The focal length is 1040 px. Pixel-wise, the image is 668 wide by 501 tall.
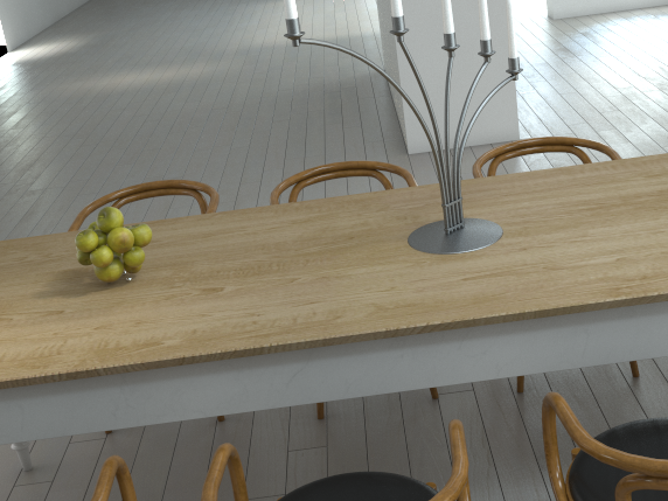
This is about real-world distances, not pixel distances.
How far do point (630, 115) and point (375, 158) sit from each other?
1690mm

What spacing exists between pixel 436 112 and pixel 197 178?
1559 mm

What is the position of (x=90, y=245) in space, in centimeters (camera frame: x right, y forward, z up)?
(-64, 276, 1)

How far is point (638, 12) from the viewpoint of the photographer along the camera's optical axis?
9.91m

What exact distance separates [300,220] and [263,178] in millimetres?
3285

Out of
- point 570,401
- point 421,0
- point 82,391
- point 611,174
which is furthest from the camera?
point 421,0

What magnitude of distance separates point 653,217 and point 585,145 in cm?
105

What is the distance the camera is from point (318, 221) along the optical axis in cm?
313

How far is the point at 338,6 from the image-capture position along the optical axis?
42.2 feet

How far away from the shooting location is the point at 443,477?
10.4 ft

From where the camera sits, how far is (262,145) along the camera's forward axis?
23.4 ft

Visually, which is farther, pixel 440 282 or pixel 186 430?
pixel 186 430

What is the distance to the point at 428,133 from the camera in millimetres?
2703

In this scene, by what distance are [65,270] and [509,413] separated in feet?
4.97

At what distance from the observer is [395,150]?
21.6ft

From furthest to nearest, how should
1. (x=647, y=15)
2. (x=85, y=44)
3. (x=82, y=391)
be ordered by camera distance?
(x=85, y=44), (x=647, y=15), (x=82, y=391)

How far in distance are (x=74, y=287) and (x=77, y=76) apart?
814 centimetres

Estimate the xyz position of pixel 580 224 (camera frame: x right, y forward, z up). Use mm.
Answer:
(676, 2806, 70)

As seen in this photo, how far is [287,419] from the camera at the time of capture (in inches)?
143

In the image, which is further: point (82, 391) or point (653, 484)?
point (82, 391)

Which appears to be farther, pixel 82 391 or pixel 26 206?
pixel 26 206

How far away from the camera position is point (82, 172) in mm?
7099

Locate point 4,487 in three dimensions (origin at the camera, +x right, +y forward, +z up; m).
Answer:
(-1.09, 3.50, -0.79)
